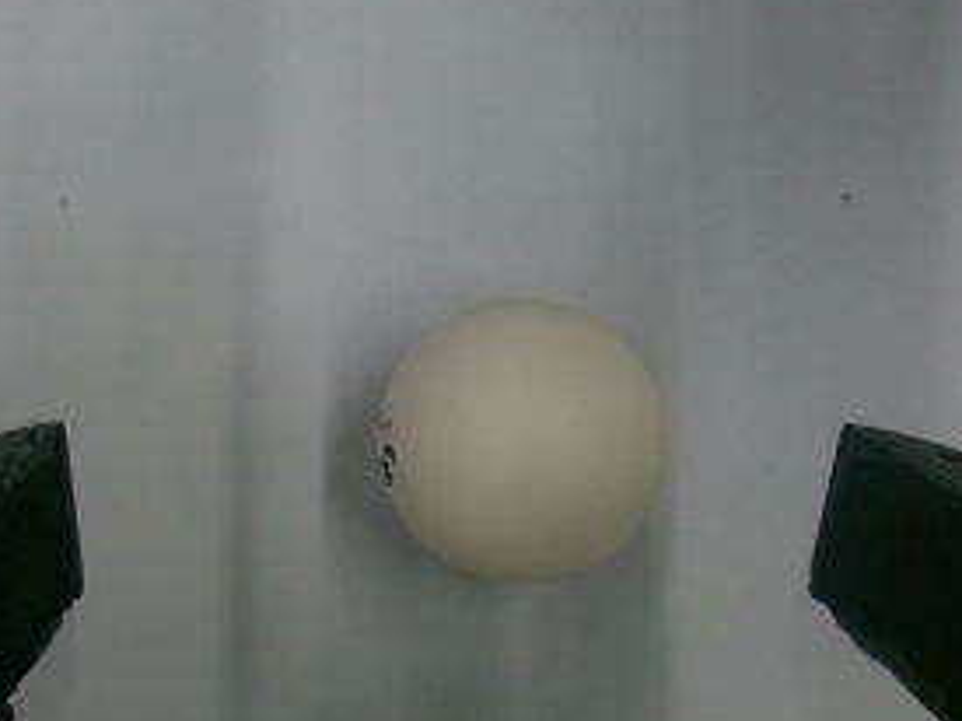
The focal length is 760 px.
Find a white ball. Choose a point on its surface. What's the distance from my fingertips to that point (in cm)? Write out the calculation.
Where the fingertips would meet: at (442, 449), depth ≈ 11.4 cm
White ball: at (522, 421), depth ≈ 9.4 cm
Ahead = object depth − fingertip depth = 9.4 − 11.4 = -2.0 cm
Right of the fingertips ≈ 0.8 cm
Down from the fingertips ≈ -0.5 cm
Straight-line distance = √(ahead² + right² + down²) = √((-2.0)² + 0.8² + (-0.5)²) = 2.2 cm
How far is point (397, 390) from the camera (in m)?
0.104
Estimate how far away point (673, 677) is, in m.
0.130
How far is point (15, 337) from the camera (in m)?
0.136
